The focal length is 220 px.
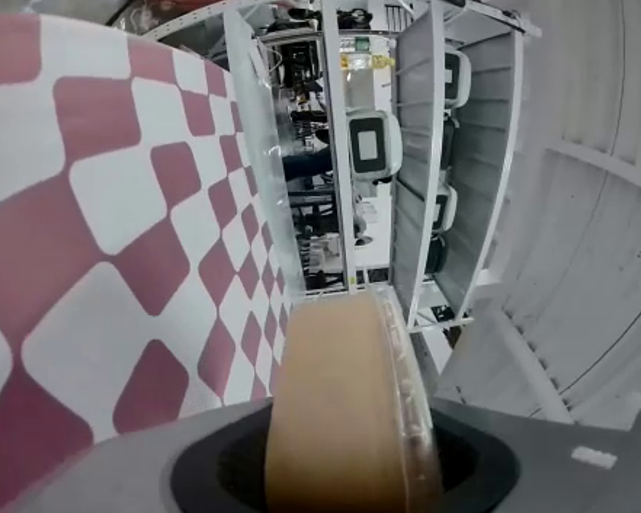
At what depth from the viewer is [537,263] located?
1.745 meters

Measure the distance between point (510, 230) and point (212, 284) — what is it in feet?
8.725

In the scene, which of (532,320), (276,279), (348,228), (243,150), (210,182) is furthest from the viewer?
(532,320)

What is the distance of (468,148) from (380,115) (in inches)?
33.33

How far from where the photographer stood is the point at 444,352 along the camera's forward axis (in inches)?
179.96

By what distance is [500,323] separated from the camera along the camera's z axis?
221.9 centimetres

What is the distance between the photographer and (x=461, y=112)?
4.237ft

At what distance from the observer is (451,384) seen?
143.52 inches

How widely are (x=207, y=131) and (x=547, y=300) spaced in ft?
9.613

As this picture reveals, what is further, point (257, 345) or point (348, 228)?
point (348, 228)

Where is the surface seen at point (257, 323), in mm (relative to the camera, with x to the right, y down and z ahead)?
(-128, 132, 423)

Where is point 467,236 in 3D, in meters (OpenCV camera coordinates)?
(1.088, -0.183, 1.446)

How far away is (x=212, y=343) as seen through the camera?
10.34 inches

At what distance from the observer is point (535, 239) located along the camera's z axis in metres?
1.753

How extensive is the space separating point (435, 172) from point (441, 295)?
156.8cm

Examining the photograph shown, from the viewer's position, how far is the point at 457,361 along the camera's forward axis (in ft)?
10.626

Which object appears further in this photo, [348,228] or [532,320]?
[532,320]

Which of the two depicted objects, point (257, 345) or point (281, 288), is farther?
point (281, 288)

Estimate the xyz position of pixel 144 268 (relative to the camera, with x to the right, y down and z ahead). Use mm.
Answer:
(-165, 6, 180)

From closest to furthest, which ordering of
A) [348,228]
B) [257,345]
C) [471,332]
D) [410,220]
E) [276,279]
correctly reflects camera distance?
[257,345] < [276,279] < [348,228] < [410,220] < [471,332]

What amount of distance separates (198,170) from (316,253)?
14.358ft

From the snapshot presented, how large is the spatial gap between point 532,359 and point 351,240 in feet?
8.575

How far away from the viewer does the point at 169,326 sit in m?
0.195
